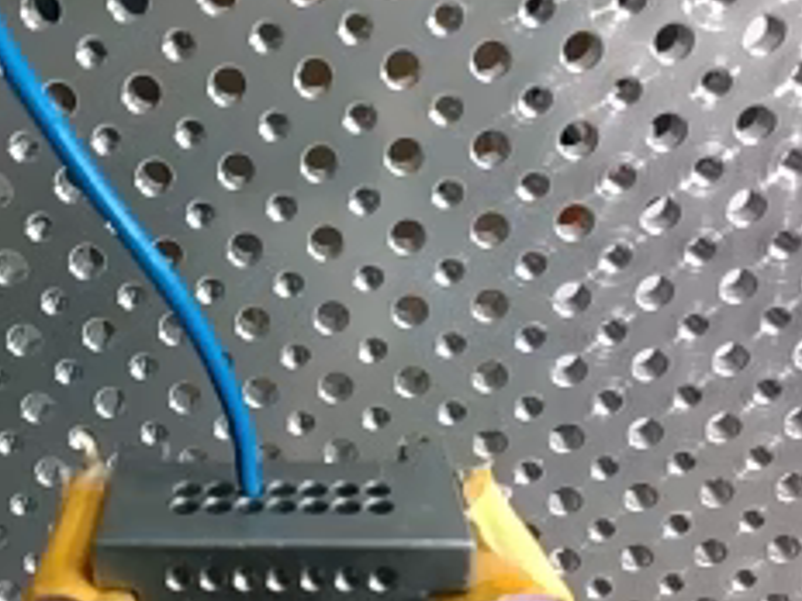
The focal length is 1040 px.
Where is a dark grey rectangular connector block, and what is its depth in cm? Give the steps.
Location: (350, 544)
Endpoints: (97, 545), (463, 528)
Size in the image = √((463 - 97)² + (545 - 528)²) = 366 px
True size ≈ 4.0 cm
Distance = focal length × true size / size in the image = 1040 × 4.0 / 366 = 11.4 cm
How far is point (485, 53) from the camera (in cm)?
24.2
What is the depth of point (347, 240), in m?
0.257
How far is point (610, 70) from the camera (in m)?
0.238
